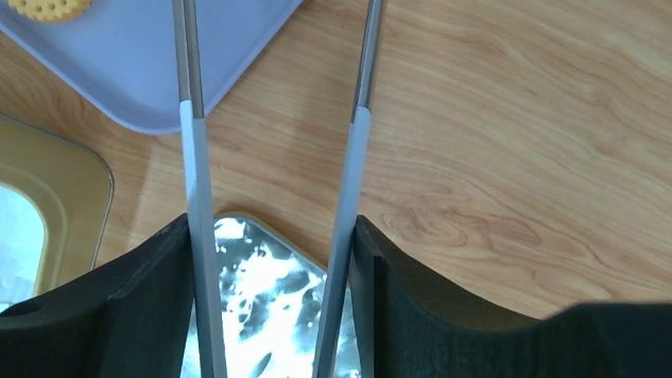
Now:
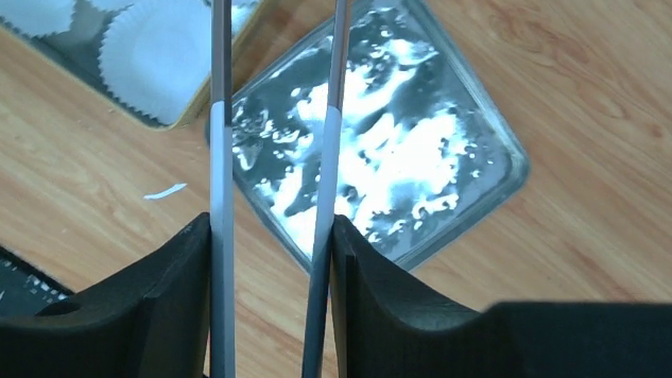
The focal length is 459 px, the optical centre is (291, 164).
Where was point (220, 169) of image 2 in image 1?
moved
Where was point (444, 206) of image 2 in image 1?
out of view
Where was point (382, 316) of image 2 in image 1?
on the gripper
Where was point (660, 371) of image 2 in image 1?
on the gripper
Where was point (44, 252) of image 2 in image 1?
out of view
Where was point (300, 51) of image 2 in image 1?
hidden
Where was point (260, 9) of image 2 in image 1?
hidden
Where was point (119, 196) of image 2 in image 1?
out of view
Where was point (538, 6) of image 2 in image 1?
[449, 187]
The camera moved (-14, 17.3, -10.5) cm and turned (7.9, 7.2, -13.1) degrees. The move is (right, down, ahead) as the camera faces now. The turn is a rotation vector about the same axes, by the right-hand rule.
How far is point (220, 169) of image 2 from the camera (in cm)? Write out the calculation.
Match in image 1: it moved, so can't triangulate
Depth by eye ≈ 13.1 cm
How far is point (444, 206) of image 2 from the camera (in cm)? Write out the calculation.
Match in image 1: out of view, so can't triangulate
Depth by eye ≈ 35.4 cm
